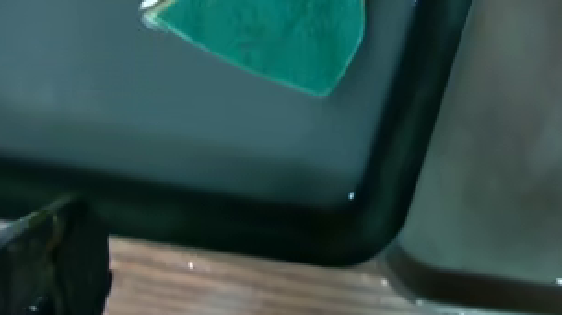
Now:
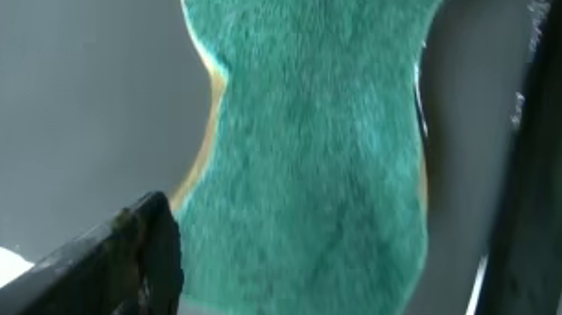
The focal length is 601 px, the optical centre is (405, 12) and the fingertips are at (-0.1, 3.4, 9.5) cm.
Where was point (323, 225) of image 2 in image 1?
[296, 3]
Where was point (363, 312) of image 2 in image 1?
[316, 70]
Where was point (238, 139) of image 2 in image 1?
out of view
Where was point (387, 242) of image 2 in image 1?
[337, 23]
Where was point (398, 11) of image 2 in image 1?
out of view
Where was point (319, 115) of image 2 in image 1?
out of view
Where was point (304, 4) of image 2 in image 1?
out of view
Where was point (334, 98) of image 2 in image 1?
out of view
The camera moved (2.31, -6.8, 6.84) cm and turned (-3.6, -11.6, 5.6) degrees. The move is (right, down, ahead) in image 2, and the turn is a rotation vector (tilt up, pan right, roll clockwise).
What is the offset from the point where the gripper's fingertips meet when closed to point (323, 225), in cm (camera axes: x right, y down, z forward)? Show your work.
In image 1: (296, 3)
Lens distortion: small
Corrected for the turn = (296, 3) rotated by (3.6, 11.6, -5.6) degrees = (416, -30)
Parallax in y = -30 - 225 = -255 px
Pixels from centre = -30 - 12 = -42 px
Depth = (focal length · move down - pixels from centre · move ahead) / parallax = (601 · (-6.8) - (-42) · 6.84) / (-255) = (-4086.8 - (-287.28)) / (-255) = -3799.52 / (-255) = 14.9 cm
Right of the camera = (x - centre x) · depth / focal length = (323 - 405) · 14.9 / 601 = -2.0 cm
Down from the camera = (y - centre y) · depth / focal length = (225 - 12) · 14.9 / 601 = 5.3 cm
Offset = (right, down, depth) - fingertips = (-2.0, 5.3, 14.9) - (-0.1, 3.4, 9.5) = (-1.9, 1.9, 5.4) cm
Between the fingers? no
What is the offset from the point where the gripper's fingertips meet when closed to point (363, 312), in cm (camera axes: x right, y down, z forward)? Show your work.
In image 1: (316, 70)
Lens distortion: small
Corrected for the turn = (316, 70) rotated by (3.6, 11.6, -5.6) degrees = (442, 34)
Parallax in y = 34 - 312 = -278 px
Pixels from centre = 34 - 12 = 22 px
Depth = (focal length · move down - pixels from centre · move ahead) / parallax = (601 · (-6.8) - 22 · 6.84) / (-278) = (-4086.8 - 150.48) / (-278) = -4237.28 / (-278) = 15.2 cm
Right of the camera = (x - centre x) · depth / focal length = (363 - 405) · 15.2 / 601 = -1.1 cm
Down from the camera = (y - centre y) · depth / focal length = (312 - 12) · 15.2 / 601 = 7.6 cm
Offset = (right, down, depth) - fingertips = (-1.1, 7.6, 15.2) - (-0.1, 3.4, 9.5) = (-1.0, 4.2, 5.7) cm
Between the fingers? no
